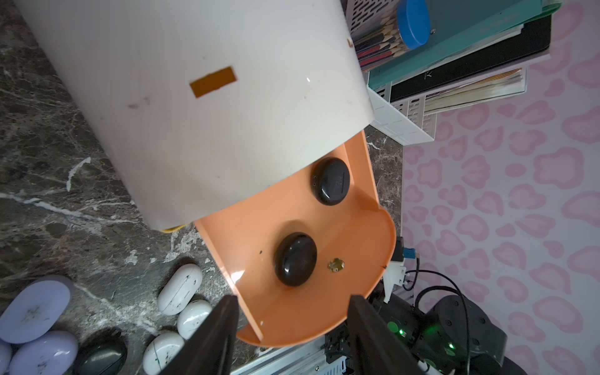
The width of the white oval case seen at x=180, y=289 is 3.9 cm.
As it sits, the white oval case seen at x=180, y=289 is 2.4 cm tall.
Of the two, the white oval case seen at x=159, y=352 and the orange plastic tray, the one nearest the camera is the orange plastic tray.
